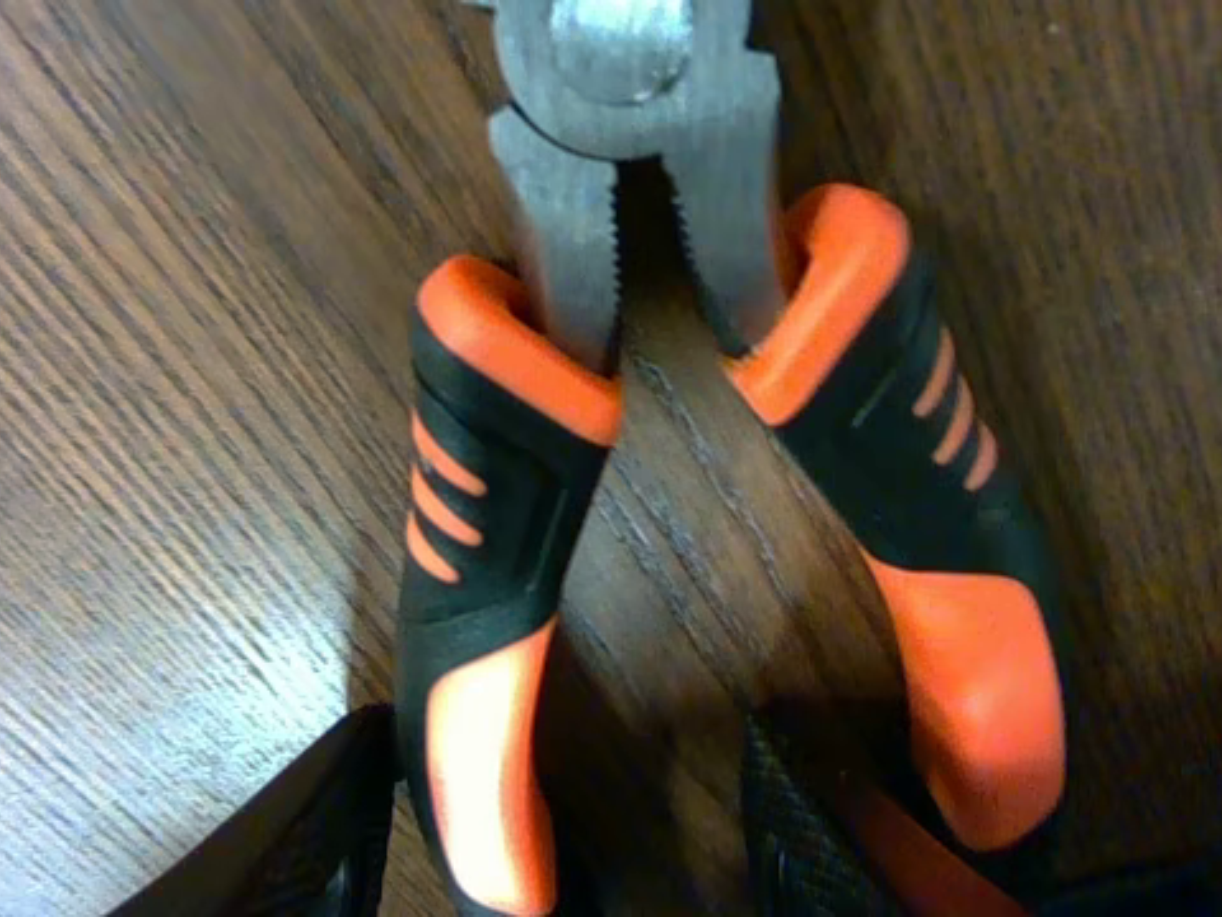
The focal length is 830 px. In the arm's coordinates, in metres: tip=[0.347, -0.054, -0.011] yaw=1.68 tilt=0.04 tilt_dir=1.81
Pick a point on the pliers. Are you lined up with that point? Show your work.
Pliers: at (635, 75)
Going straight down, the gripper lands at: (563, 739)
Offset right in the picture: about 0.004 m
Offset up in the picture: about 0.071 m
Picture right, in the arm's axes = (cos(yaw), sin(yaw)) = (cos(1.68), sin(1.68)) = (-0.109, 0.994)
Picture up, in the arm's axes = (-sin(yaw), cos(yaw)) = (-0.994, -0.109)
Move = offset right * picture right + offset up * picture up = 0.004 * (-0.109, 0.994) + 0.071 * (-0.994, -0.109) = (-0.071, -0.004) m
Goal = tip + move = (0.347, -0.054) + (-0.071, -0.004) = (0.276, -0.058) m
Distance to move = sqrt((-0.071)^2 + (-0.004)^2) = 0.071 m
Lined up (within 0.02 m)? 0.071 >= 0.02, so no
